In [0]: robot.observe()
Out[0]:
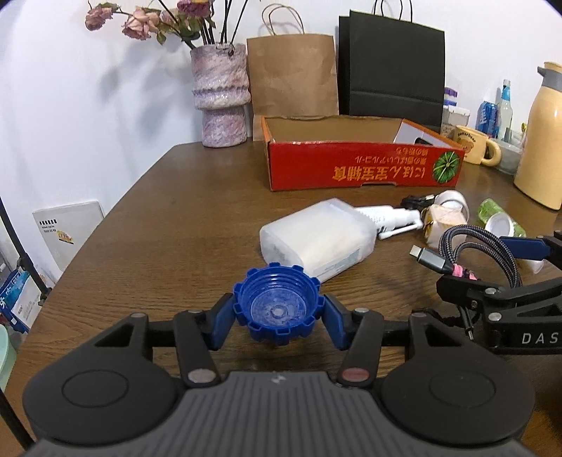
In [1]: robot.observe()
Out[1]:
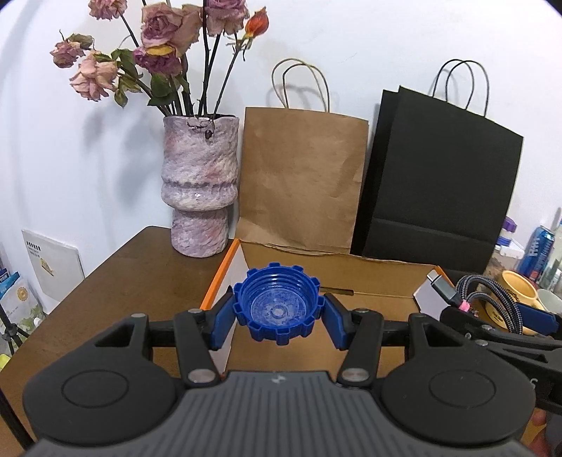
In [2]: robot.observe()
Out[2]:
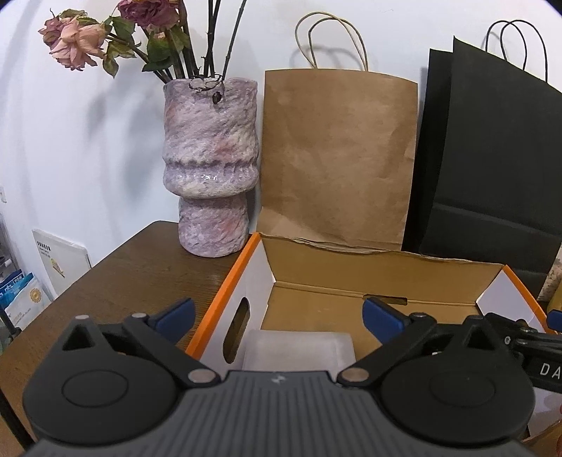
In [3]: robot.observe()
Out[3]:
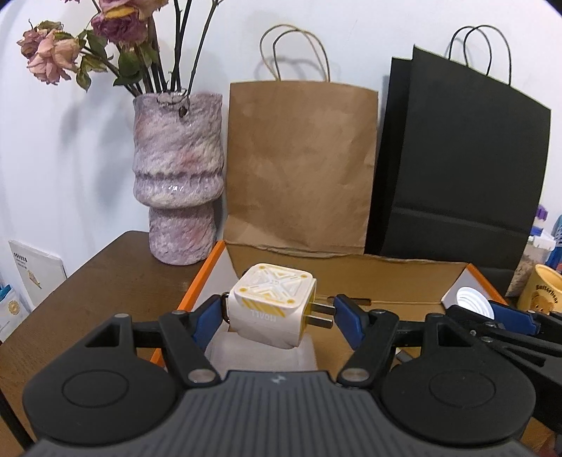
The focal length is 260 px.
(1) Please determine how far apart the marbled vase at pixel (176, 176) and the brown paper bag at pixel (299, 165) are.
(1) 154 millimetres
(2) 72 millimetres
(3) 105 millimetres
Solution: 1
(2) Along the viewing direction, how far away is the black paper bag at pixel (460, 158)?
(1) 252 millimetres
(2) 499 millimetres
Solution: 1
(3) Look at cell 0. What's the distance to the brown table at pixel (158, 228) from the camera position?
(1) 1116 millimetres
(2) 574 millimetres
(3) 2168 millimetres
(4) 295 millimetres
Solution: 4
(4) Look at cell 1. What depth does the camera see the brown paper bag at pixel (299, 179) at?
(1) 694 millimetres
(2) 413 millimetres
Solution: 2
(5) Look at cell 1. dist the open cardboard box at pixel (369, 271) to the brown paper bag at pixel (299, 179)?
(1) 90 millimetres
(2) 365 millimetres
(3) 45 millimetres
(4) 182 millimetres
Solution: 4
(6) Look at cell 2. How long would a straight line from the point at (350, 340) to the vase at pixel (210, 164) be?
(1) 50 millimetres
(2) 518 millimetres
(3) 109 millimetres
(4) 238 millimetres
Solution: 4
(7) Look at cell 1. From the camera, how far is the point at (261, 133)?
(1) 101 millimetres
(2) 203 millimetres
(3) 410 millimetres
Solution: 3
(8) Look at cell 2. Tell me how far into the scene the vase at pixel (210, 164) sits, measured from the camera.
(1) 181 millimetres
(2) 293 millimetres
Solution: 2
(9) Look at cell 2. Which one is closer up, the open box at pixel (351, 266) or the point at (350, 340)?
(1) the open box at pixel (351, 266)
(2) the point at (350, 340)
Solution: 2
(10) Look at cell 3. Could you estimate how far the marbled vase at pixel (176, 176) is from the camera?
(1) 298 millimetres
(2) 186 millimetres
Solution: 1
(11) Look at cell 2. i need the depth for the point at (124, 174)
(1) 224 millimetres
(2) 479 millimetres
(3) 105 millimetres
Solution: 2
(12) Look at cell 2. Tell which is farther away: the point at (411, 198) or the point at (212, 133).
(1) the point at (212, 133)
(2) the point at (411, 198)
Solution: 2
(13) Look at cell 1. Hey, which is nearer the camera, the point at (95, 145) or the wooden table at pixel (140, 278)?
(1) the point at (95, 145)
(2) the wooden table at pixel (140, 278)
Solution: 2
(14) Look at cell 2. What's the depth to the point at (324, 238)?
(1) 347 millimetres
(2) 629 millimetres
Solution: 1
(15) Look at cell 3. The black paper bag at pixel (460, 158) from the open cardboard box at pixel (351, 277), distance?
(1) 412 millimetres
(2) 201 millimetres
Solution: 2
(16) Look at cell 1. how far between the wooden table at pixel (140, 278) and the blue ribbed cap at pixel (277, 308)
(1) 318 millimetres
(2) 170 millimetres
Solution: 1
